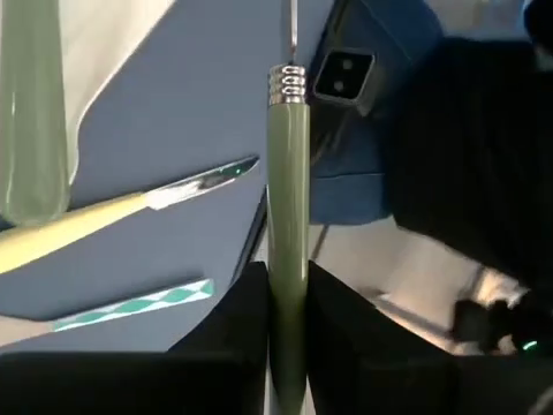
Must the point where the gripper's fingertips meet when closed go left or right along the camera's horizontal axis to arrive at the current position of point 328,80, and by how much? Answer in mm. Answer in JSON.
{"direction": "right", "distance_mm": 42}

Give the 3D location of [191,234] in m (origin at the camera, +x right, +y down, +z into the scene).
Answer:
(-0.066, 0.021, 0.283)

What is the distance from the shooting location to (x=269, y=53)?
28.6 centimetres

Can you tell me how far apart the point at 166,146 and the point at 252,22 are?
10.9 centimetres

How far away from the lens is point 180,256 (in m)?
0.281

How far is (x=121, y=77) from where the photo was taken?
0.203 meters

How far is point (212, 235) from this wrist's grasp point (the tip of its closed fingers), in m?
0.198

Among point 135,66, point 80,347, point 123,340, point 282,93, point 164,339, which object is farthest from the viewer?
point 164,339

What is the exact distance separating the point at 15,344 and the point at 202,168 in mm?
159

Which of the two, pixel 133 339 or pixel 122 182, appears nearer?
pixel 122 182

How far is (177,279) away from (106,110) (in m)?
0.141

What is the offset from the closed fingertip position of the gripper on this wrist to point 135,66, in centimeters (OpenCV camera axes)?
(-8.2, -10.1, 9.7)

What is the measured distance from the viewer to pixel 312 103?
0.327 meters

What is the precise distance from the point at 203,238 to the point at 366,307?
0.751 feet

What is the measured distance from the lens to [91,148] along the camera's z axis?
0.201 metres

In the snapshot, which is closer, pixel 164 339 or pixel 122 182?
pixel 122 182

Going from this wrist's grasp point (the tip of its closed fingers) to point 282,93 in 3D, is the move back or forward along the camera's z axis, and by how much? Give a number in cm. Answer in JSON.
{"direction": "back", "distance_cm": 2.9}

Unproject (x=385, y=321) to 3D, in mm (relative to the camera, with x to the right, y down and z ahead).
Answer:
(20, 22, 72)

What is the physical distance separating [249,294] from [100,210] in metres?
0.164

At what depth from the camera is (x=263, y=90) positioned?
29.4 centimetres

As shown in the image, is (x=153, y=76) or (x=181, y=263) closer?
(x=153, y=76)

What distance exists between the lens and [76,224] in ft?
0.653

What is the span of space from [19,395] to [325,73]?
317 mm

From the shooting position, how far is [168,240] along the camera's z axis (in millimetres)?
266

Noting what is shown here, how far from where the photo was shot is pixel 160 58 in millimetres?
218

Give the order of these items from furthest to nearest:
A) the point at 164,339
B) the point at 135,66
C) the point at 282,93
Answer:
the point at 164,339
the point at 135,66
the point at 282,93

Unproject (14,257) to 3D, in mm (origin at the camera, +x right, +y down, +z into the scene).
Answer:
(-133, 25, 177)
